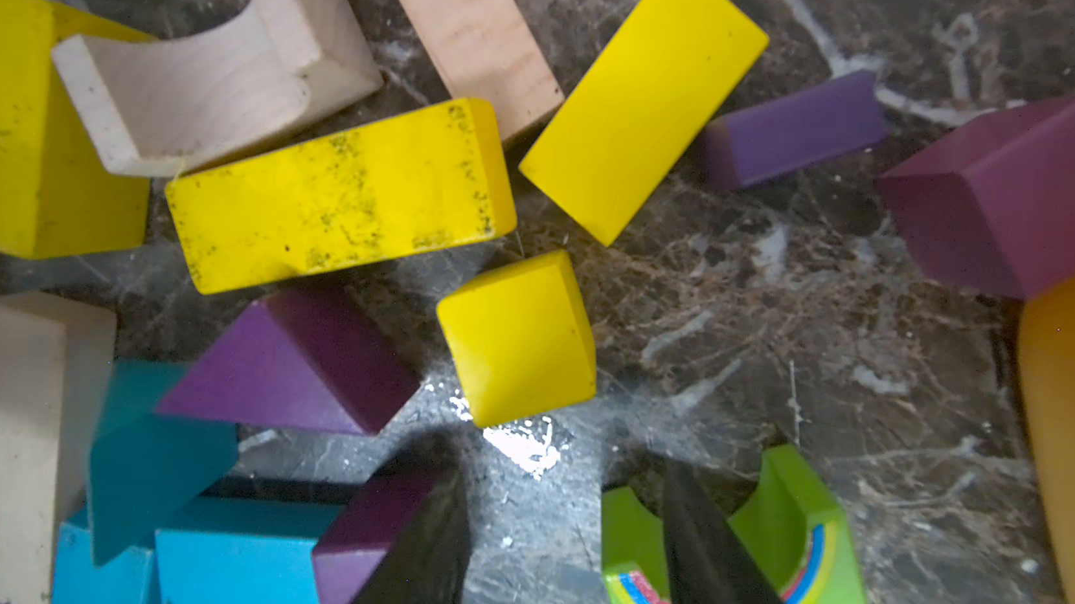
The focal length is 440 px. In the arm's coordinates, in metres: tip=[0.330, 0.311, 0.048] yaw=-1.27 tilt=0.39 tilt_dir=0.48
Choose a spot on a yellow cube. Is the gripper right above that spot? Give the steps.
Yellow cube: pixel (517, 329)
Going straight down, the gripper lands at: (575, 415)
Gap right in the image ~ -0.012 m
Gap up in the image ~ 0.032 m
Image right, in the arm's axes = (cos(yaw), sin(yaw)) = (cos(-1.27), sin(-1.27)) = (0.296, -0.955)
Image up, in the arm's axes = (-sin(yaw), cos(yaw)) = (0.955, 0.296)
Move = gap right * image right + gap up * image up = -0.012 * (0.296, -0.955) + 0.032 * (0.955, 0.296) = (0.027, 0.021) m
New position = tip + move = (0.330, 0.311) + (0.027, 0.021) = (0.357, 0.332) m
Length of the move = sqrt(0.027**2 + 0.021**2) = 0.034 m
Lined up (within 0.02 m)? 0.034 >= 0.02, so no
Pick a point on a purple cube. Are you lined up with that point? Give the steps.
Purple cube: pixel (784, 134)
Going straight down, the gripper lands at: (575, 415)
Gap right in the image ~ 0.044 m
Gap up in the image ~ 0.072 m
Image right, in the arm's axes = (cos(yaw), sin(yaw)) = (cos(-1.27), sin(-1.27)) = (0.296, -0.955)
Image up, in the arm's axes = (-sin(yaw), cos(yaw)) = (0.955, 0.296)
Move = gap right * image right + gap up * image up = 0.044 * (0.296, -0.955) + 0.072 * (0.955, 0.296) = (0.082, -0.021) m
New position = tip + move = (0.330, 0.311) + (0.082, -0.021) = (0.412, 0.290) m
Length of the move = sqrt(0.082**2 + (-0.021)**2) = 0.085 m
Lined up (within 0.02 m)? 0.085 >= 0.02, so no
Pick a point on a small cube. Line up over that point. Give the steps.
Small cube: pixel (107, 601)
Going straight down, the gripper lands at: (575, 415)
Gap right in the image ~ -0.140 m
Gap up in the image ~ -0.053 m
Image right, in the arm's axes = (cos(yaw), sin(yaw)) = (cos(-1.27), sin(-1.27)) = (0.296, -0.955)
Image up, in the arm's axes = (-sin(yaw), cos(yaw)) = (0.955, 0.296)
Move = gap right * image right + gap up * image up = -0.140 * (0.296, -0.955) + (-0.053) * (0.955, 0.296) = (-0.092, 0.118) m
New position = tip + move = (0.330, 0.311) + (-0.092, 0.118) = (0.238, 0.429) m
Length of the move = sqrt((-0.092)**2 + 0.118**2) = 0.150 m
Lined up to begin with (within 0.02 m)? 0.150 >= 0.02, so no
